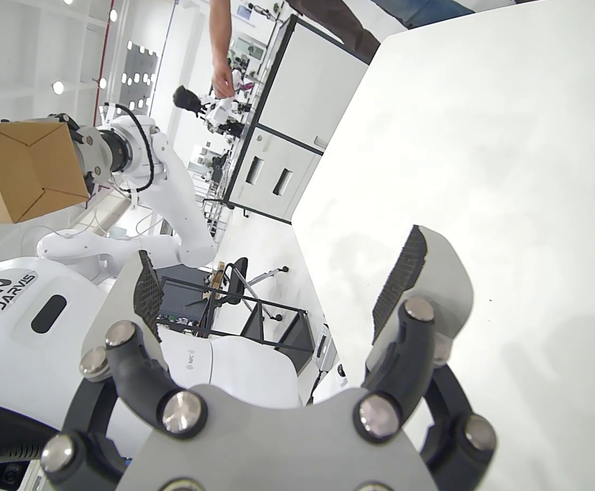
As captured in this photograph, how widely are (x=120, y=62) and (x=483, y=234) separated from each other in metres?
7.27

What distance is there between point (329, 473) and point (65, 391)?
0.43 metres

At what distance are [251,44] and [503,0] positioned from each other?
5.38 metres

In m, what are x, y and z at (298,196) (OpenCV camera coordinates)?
(-0.007, -0.223, 1.203)

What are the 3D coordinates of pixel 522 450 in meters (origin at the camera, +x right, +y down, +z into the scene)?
(0.196, 0.178, 0.213)

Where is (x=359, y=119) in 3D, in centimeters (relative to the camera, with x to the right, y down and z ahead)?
(16.0, -33.1, 67.5)

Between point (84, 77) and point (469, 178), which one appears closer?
point (469, 178)

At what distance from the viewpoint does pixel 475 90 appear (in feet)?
1.21

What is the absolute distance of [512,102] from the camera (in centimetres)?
31.2

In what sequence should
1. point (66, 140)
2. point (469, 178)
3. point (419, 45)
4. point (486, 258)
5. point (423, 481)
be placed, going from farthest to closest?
point (419, 45), point (469, 178), point (486, 258), point (66, 140), point (423, 481)

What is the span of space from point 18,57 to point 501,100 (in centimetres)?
596.2

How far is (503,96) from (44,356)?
27.18 inches

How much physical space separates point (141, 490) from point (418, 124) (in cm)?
55.5

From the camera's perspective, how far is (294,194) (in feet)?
3.92

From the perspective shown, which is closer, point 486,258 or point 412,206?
point 486,258

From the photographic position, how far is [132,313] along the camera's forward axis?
83mm

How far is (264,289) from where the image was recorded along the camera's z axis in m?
2.88

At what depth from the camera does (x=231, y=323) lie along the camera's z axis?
3.30 meters

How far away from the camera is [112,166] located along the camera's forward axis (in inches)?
14.26

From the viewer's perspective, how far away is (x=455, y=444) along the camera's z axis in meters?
0.06

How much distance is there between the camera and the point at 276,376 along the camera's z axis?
51.5 cm

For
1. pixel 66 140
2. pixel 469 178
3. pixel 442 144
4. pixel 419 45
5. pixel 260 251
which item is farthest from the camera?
pixel 260 251

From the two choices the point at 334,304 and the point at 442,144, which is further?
the point at 334,304
